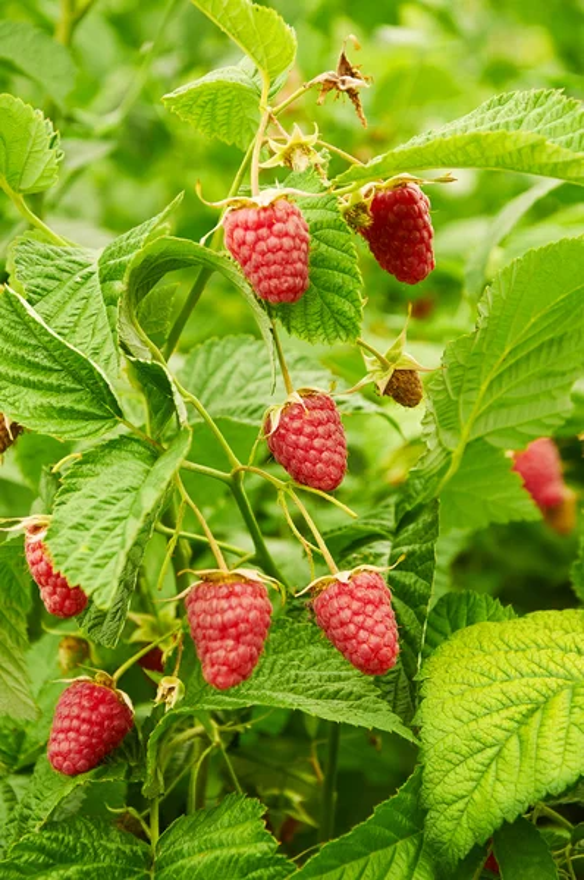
Find the depth of the green stem at (330,785). Answer in a sentence.
Answer: The distance between the lens and the green stem at (330,785) is 43.0 cm.
From where this photo was taken, how far away is the green leaf at (301,684)? Answer in a sentence.
Answer: Looking through the camera, the green leaf at (301,684) is about 36.7 cm away.
How far away does the curved stem at (260,137) sit from the point where this was shot? Answer in a sentence.
Answer: Seen from the camera, the curved stem at (260,137) lies at a depth of 35.6 cm.
How far is it from the green leaf at (301,684) over to the raspberry at (229,627)? Answer in a sentence.
Answer: Measured in 3D, the distance from the green leaf at (301,684) to the raspberry at (229,627) is 2.9 cm.
What is the distance between the camera and the raspberry at (229,627)? Answer in a sentence.
Answer: The z-distance from the camera to the raspberry at (229,627) is 34.8 cm.
Would you say point (336,229) sits under 20 cm away from the camera?
Answer: No
